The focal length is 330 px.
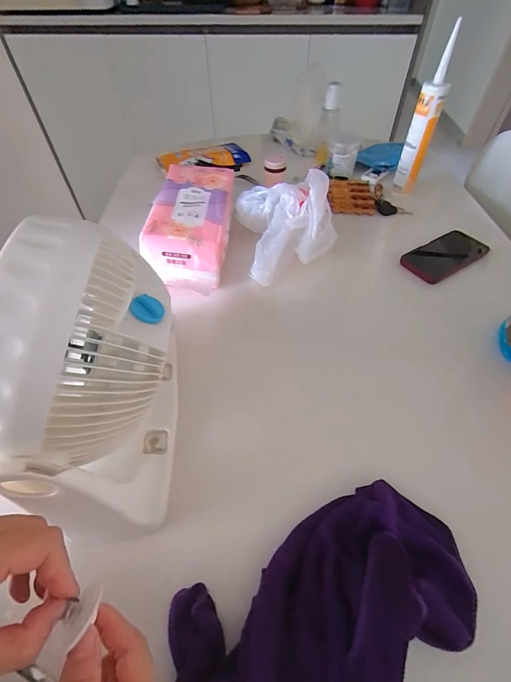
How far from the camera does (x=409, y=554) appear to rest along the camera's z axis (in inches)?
11.68

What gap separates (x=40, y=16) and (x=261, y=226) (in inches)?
62.25

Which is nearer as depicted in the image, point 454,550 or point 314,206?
point 454,550

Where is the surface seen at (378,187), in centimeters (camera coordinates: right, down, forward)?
(28.9, -36.1, 77.2)

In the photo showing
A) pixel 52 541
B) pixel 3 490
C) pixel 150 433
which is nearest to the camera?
pixel 52 541

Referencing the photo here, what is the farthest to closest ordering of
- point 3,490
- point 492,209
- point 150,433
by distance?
point 492,209 > point 150,433 > point 3,490

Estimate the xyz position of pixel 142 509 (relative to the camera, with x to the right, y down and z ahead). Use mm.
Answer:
(-112, 167, 325)

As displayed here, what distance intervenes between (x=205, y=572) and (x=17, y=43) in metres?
2.115

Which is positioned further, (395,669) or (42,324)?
(395,669)

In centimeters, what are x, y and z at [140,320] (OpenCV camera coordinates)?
(-9.7, -1.8, 27.6)

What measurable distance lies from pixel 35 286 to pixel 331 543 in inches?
12.89

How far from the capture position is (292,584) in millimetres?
290

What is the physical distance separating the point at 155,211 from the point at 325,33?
1203 mm

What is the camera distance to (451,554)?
309mm

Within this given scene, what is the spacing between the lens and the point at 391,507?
0.327 m

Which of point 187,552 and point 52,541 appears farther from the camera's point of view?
point 187,552

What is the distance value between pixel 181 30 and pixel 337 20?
0.606 metres

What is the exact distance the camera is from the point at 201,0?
1.254 m

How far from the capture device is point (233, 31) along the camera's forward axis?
1289 mm

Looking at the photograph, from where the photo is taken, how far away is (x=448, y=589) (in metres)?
0.286

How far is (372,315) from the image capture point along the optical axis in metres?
0.597

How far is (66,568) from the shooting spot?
0.644ft

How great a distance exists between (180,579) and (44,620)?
6.10 inches
